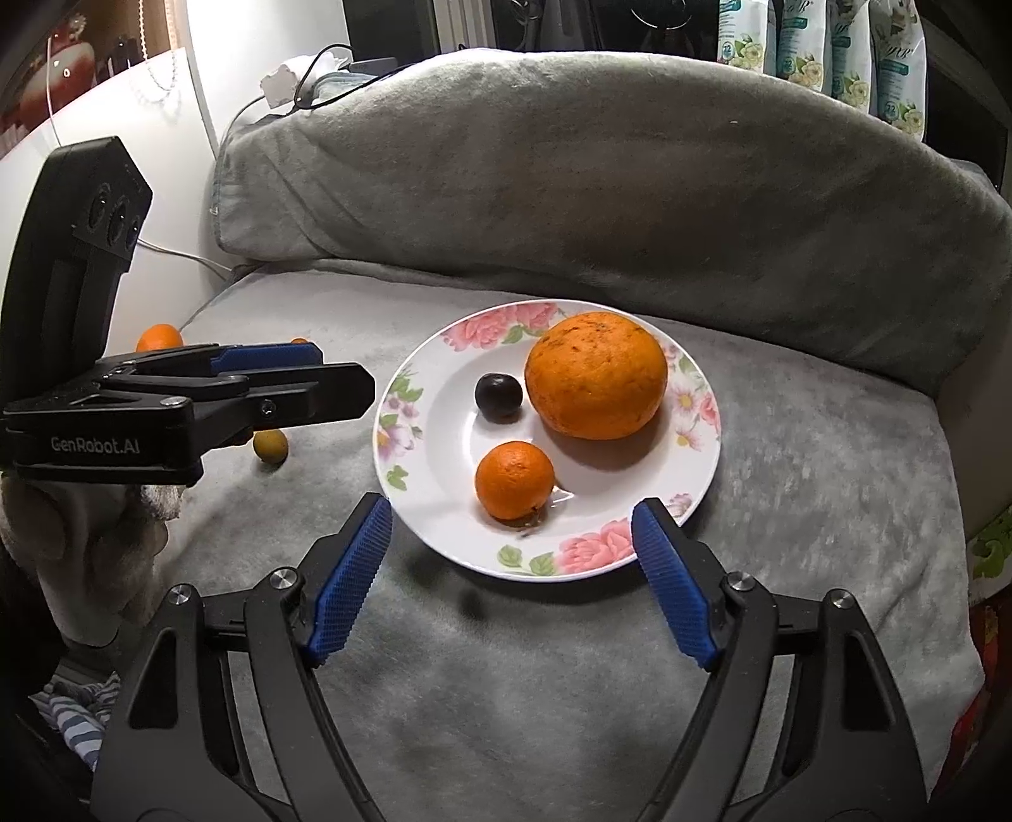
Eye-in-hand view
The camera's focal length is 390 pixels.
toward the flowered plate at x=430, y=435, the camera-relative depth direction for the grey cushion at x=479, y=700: farther
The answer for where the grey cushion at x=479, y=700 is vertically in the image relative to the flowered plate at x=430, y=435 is down.
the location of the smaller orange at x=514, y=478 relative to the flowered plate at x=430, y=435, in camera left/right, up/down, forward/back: 4.5 centimeters right, 1.3 centimeters down and 4.9 centimeters back
